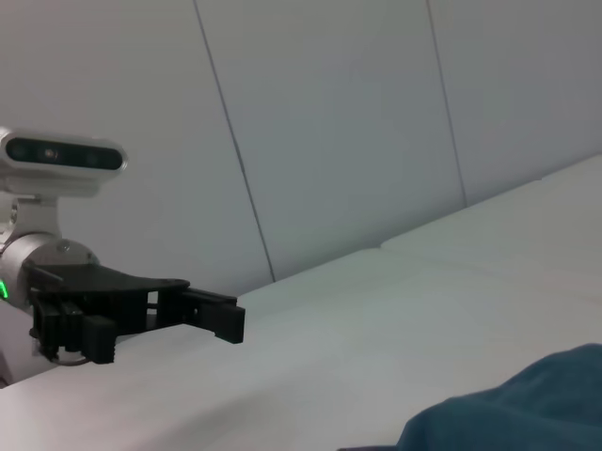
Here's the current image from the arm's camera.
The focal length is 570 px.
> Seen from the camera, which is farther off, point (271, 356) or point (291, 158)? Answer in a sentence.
The more distant is point (291, 158).
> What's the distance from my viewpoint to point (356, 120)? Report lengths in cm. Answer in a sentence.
It's about 95.5 centimeters away.
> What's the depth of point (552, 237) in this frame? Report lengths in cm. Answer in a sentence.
I'd estimate 76.8 centimeters.
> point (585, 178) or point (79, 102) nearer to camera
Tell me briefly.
Point (79, 102).
